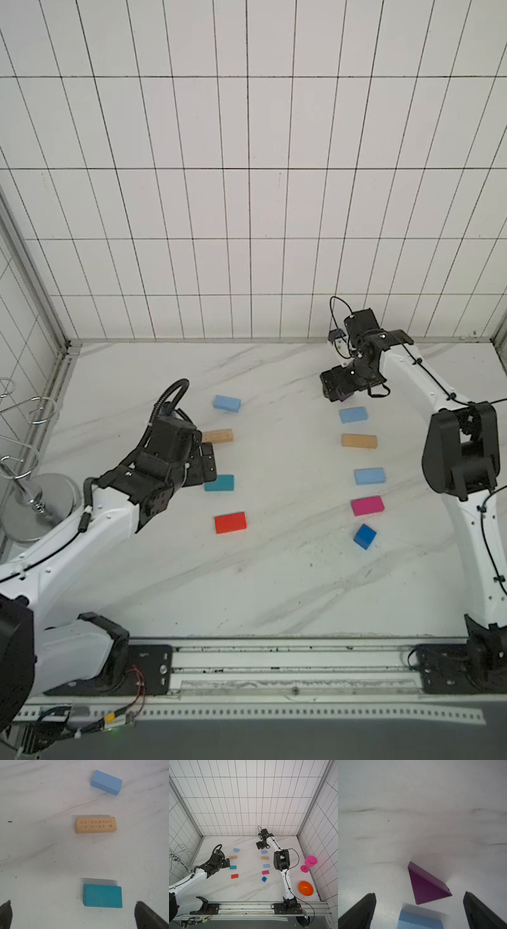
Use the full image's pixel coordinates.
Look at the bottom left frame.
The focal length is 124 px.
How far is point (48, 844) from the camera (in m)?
0.214
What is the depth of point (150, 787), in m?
0.276
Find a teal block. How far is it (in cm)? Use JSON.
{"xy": [102, 896], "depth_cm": 19.2}
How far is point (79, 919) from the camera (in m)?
0.191
